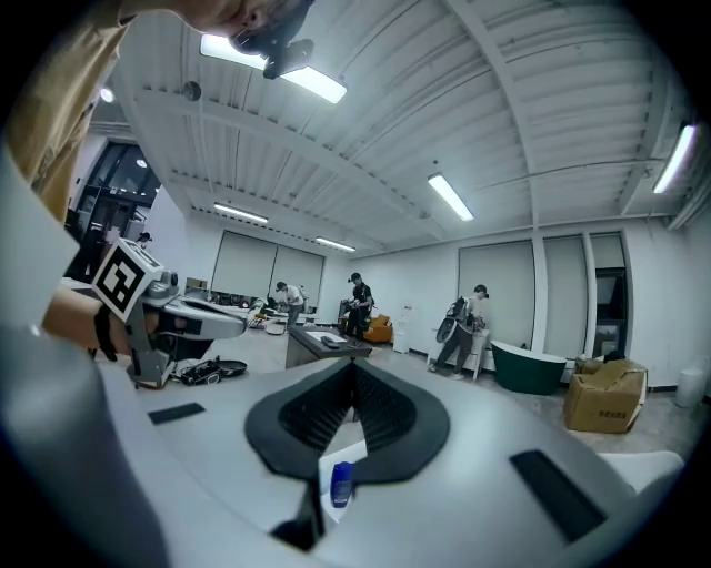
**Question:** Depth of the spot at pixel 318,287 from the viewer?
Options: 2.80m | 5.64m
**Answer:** 5.64m

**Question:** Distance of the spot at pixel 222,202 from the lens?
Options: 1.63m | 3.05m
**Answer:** 3.05m

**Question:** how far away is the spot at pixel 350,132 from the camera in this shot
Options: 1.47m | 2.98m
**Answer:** 1.47m

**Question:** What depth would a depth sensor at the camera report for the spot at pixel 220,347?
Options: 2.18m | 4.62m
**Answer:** 2.18m

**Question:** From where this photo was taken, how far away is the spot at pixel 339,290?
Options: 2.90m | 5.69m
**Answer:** 5.69m

